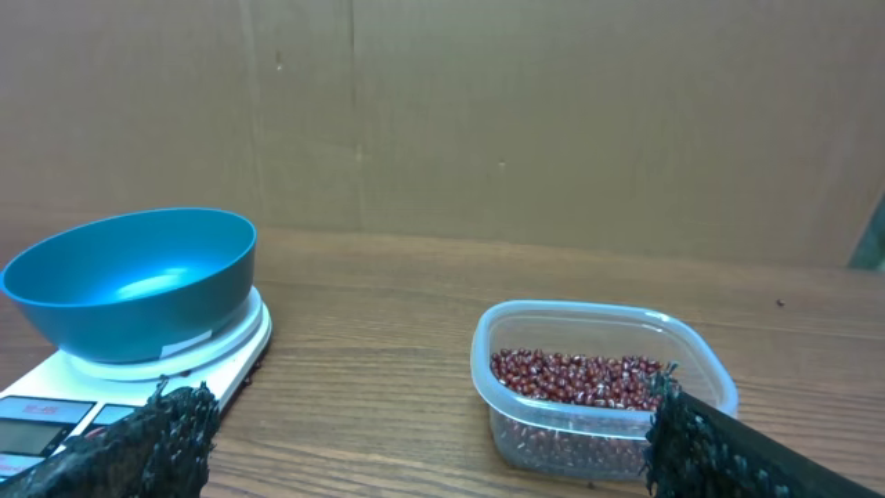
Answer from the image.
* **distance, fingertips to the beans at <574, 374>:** 0.249 m
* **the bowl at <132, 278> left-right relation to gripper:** Left
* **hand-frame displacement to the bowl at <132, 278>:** Left 0.278 m, down 0.122 m, forward 0.280 m
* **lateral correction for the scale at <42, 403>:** Left
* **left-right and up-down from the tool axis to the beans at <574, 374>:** Right 0.095 m, down 0.143 m
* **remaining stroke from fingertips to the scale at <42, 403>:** 0.161 m
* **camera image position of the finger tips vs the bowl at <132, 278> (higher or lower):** Lower
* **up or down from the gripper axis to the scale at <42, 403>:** Down
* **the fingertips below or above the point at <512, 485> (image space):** Above
